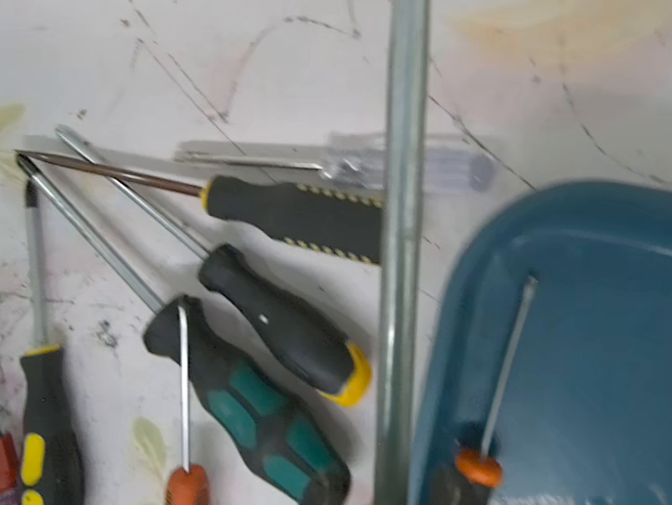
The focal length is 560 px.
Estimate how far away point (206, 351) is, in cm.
23.9
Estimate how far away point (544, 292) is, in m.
0.245
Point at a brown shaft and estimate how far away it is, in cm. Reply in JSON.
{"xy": [52, 159], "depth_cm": 26.6}
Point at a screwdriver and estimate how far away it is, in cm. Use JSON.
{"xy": [308, 343], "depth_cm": 23.3}
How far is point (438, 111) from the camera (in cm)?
25.6
